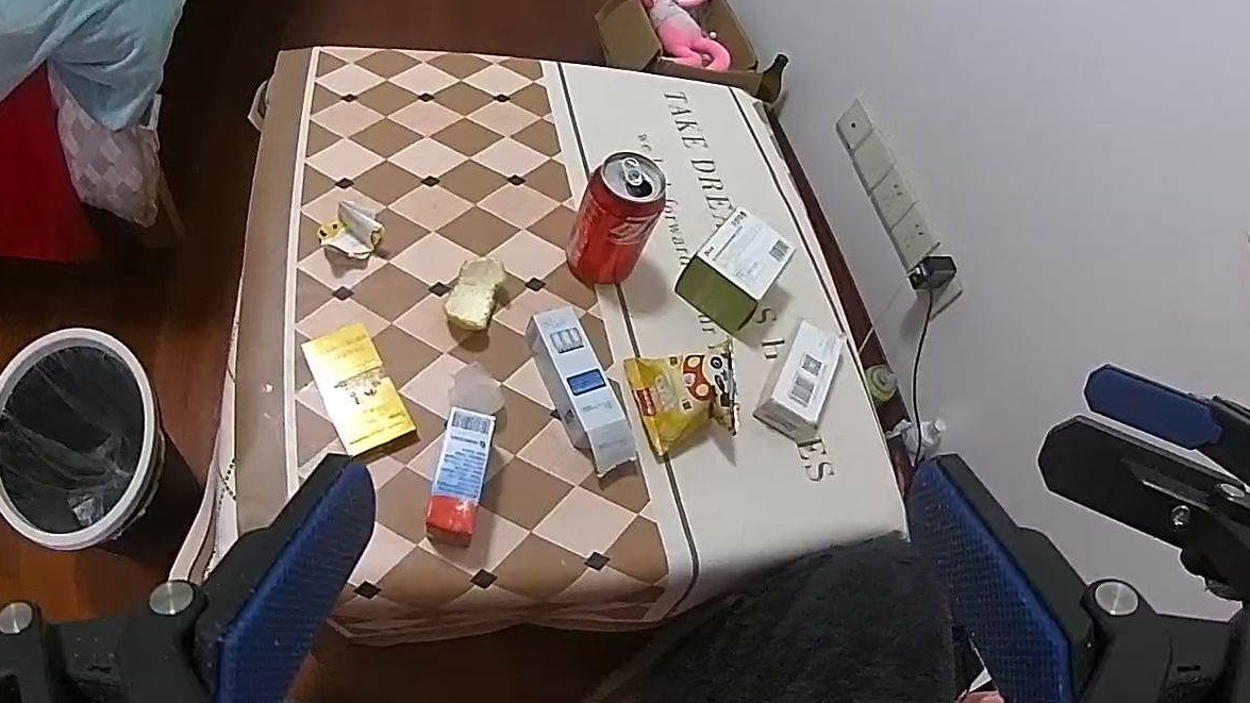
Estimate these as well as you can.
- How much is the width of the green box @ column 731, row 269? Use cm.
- approximately 7.1 centimetres
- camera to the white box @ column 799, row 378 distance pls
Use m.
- approximately 0.551 metres
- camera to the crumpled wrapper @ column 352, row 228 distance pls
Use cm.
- approximately 53.4 centimetres
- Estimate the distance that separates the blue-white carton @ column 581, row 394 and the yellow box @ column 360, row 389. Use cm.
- approximately 16.8 centimetres
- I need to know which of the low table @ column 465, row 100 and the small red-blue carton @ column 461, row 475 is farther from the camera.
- the low table
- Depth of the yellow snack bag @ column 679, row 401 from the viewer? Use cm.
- approximately 50.3 centimetres
